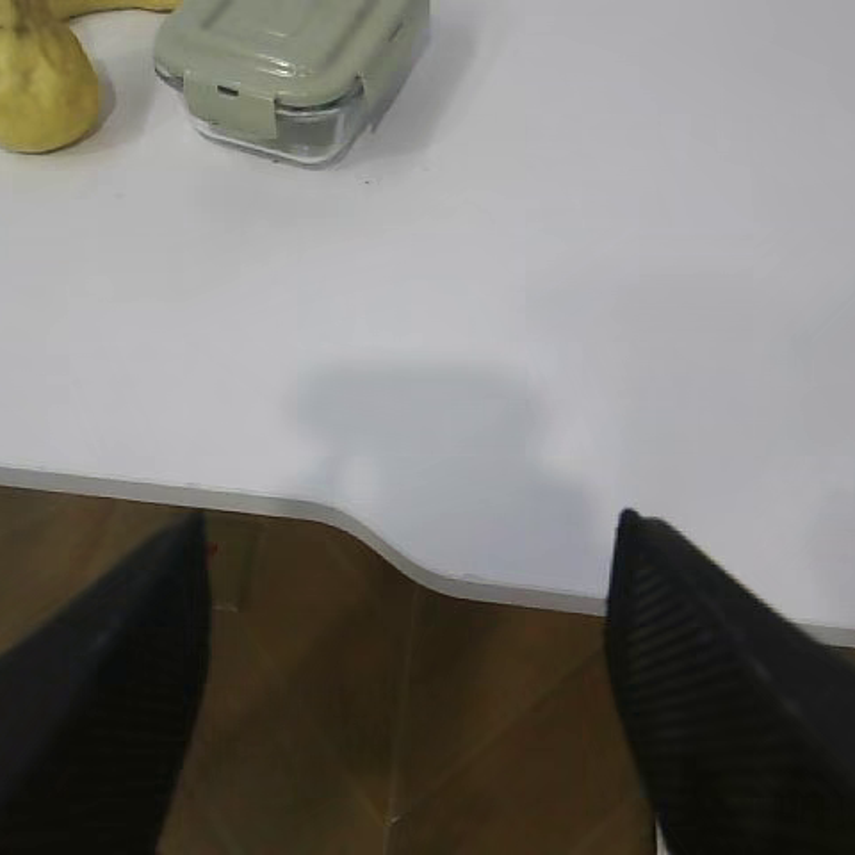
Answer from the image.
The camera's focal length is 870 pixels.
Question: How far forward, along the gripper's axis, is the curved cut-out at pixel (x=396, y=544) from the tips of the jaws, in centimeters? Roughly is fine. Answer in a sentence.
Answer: The along-axis distance from the fingertips to the curved cut-out at pixel (x=396, y=544) works out to 18cm.

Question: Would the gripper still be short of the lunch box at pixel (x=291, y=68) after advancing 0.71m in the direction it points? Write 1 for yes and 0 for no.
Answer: 0

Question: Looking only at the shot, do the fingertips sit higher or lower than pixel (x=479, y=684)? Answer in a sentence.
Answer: The fingertips are higher in the shot.

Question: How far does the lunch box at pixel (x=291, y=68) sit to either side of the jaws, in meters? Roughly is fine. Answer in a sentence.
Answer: The off-center distance of the lunch box at pixel (x=291, y=68) from the gripper centerline is 0.05m left.

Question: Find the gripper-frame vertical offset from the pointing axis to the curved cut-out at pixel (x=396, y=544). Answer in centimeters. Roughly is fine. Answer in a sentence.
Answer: The up/down offset of the curved cut-out at pixel (x=396, y=544) from the tool axis, in the gripper's own frame, is 11cm down.

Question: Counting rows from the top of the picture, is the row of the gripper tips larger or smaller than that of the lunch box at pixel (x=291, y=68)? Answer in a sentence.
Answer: The row number is larger for the gripper tips.

